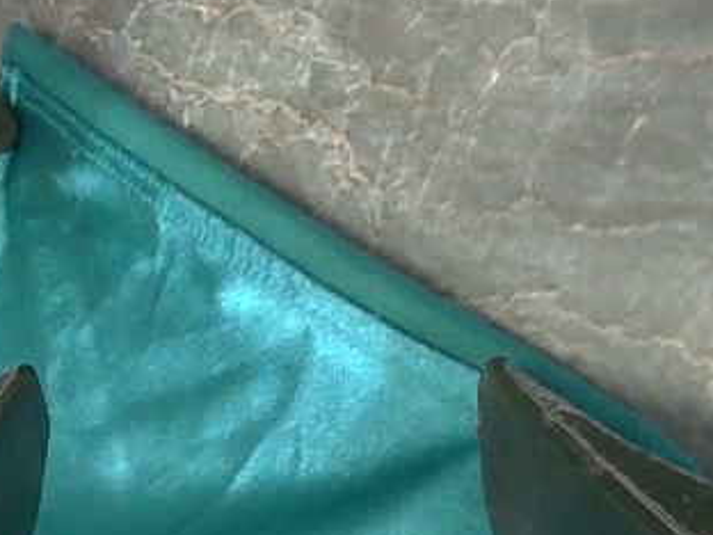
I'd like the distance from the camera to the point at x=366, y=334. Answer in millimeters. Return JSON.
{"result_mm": 177}
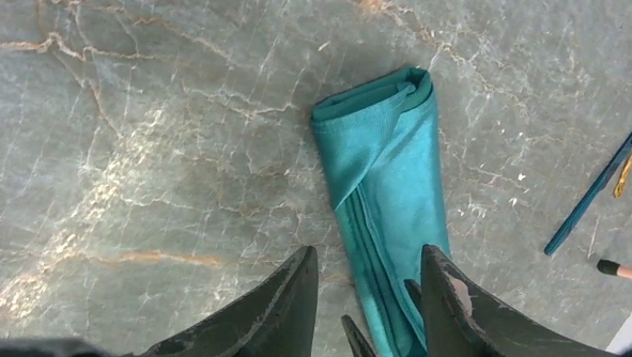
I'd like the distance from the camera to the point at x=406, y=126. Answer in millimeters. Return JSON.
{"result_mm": 278}
